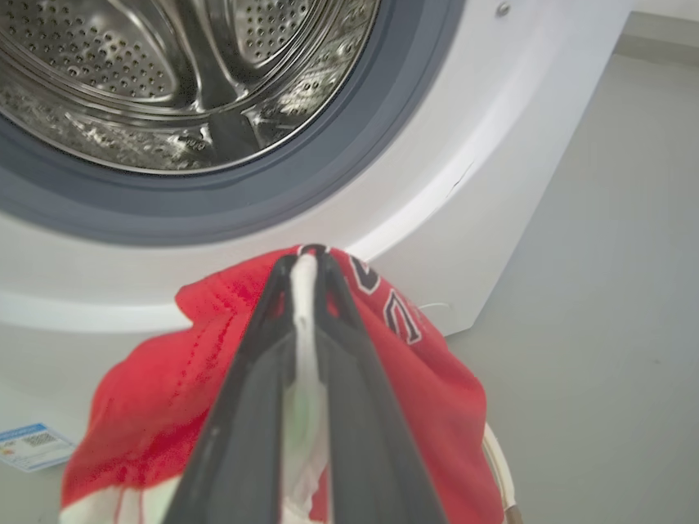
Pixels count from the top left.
I'd like the distance from the camera to the porthole @ (162, 212). In cm, please.
roughly 29.4 cm
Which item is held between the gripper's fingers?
The red fabric
For this photo, is the spot at (521, 363) or the spot at (13, 154) closer to the camera?
the spot at (13, 154)
How far from the camera would you say the spot at (638, 319) is? In cm, please.
roughly 65.8 cm
How far away does the spot at (627, 429) sit from the point where this was shot? In cm, please.
roughly 54.8 cm
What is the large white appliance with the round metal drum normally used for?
It is normally used for washing laundry.
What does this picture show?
A gripper holds a red and white piece of fabric with dark lettering in front of the open drum of a white washing machine.
